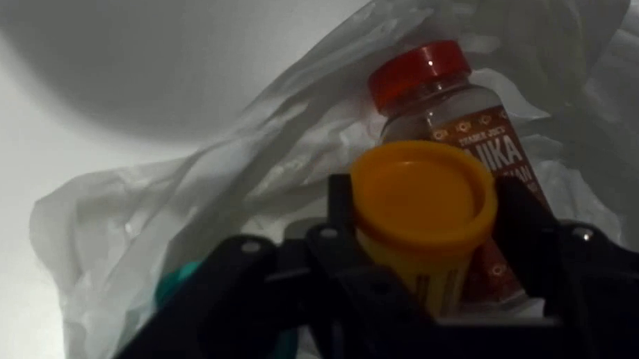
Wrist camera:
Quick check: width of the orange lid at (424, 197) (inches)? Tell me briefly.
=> For the orange lid at (424, 197), the width is 1.7 in.
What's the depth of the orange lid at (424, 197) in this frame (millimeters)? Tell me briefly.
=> The estimated depth of the orange lid at (424, 197) from the camera is 159 mm.
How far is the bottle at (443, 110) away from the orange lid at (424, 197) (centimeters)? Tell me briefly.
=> The estimated distance from the orange lid at (424, 197) to the bottle at (443, 110) is 4.2 cm.
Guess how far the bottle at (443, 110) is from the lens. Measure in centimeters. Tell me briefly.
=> The bottle at (443, 110) sits 18.7 cm from the camera.
